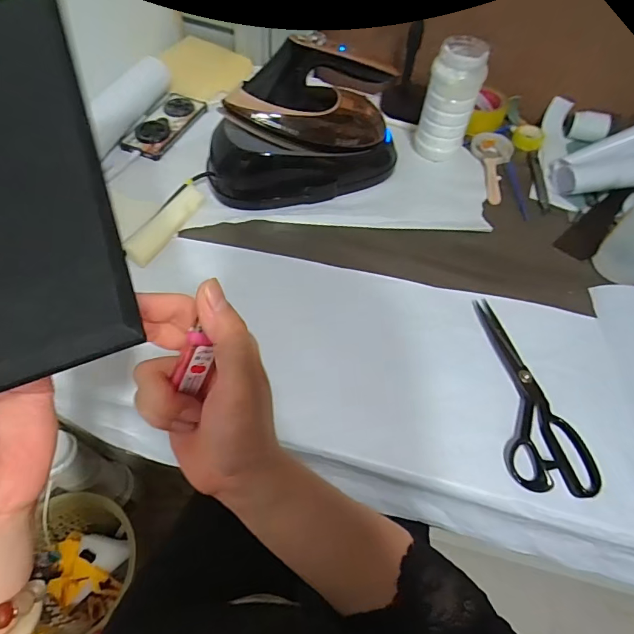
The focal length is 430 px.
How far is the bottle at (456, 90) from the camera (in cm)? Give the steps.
Edge pixels: (468, 36), (436, 161)
Actual size parallel to the image plane ≈ 20.7 cm
Size in pixels = √((468 - 436)² + (161 - 36)²) = 129 px
Depth = focal length × actual size / size in pixels = 430 × 20.7 / 129 = 69.0 cm
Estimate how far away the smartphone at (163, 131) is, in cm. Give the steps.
Edge pixels: (120, 147), (207, 105)
Actual size parallel to the image plane ≈ 16.8 cm
Size in pixels = √((207 - 120)² + (147 - 105)²) = 97 px
Depth = focal length × actual size / size in pixels = 430 × 16.8 / 97 = 74.5 cm
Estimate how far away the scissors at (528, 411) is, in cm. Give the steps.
Edge pixels: (473, 300), (601, 487)
Actual size parallel to the image plane ≈ 26.9 cm
Size in pixels = √((601 - 473)² + (487 - 300)²) = 227 px
Depth = focal length × actual size / size in pixels = 430 × 26.9 / 227 = 51.0 cm
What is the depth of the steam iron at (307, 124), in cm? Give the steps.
Edge pixels: (208, 152), (397, 152)
Actual size parallel to the image plane ≈ 27.3 cm
Size in pixels = 397 - 208 = 189 px
Depth = focal length × actual size / size in pixels = 430 × 27.3 / 189 = 62.1 cm
